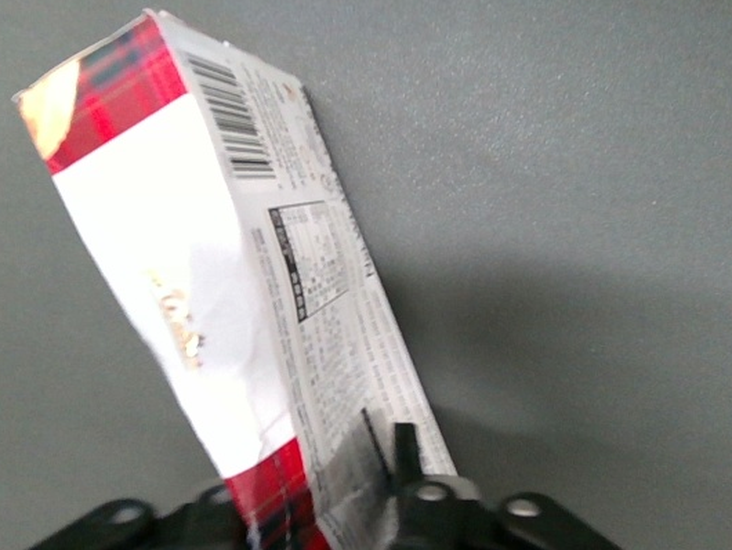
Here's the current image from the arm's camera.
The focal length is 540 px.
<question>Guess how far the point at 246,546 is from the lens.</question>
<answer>10.6 centimeters</answer>
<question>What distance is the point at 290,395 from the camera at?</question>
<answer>10.5 centimeters</answer>
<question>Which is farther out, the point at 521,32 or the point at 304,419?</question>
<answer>the point at 521,32</answer>
